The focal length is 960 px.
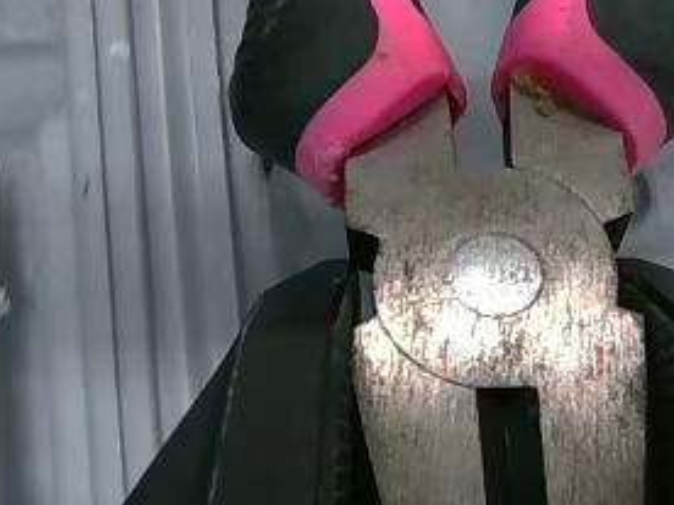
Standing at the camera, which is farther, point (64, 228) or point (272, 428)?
point (64, 228)

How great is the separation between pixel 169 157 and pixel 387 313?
4.9 centimetres

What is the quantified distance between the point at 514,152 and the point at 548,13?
0.014 m

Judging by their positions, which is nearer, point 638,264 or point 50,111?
point 638,264

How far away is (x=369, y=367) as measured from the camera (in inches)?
3.22

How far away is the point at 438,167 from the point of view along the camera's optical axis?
0.284 feet

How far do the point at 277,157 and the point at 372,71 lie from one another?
1.3 cm

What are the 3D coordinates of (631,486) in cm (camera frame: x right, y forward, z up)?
(2.4, 7.8, -1.9)

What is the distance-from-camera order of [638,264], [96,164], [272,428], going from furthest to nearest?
[96,164] > [638,264] > [272,428]

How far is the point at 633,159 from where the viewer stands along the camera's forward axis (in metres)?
0.087

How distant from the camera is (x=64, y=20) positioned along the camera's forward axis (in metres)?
0.127

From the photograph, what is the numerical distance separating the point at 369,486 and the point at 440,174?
2.8cm

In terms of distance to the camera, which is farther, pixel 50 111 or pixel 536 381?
pixel 50 111

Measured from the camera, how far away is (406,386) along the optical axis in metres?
0.081

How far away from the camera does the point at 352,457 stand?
0.256 ft

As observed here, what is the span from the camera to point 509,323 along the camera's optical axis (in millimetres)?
81

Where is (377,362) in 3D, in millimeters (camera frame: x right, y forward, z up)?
(4, 82, -9)

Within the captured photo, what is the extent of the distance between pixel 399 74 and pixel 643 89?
0.074ft

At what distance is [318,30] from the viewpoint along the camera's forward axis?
0.296ft

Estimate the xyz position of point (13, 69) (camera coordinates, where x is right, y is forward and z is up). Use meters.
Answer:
(-0.043, 0.128, 0.024)

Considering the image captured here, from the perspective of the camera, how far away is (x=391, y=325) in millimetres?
82

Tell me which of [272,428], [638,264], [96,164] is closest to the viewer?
[272,428]
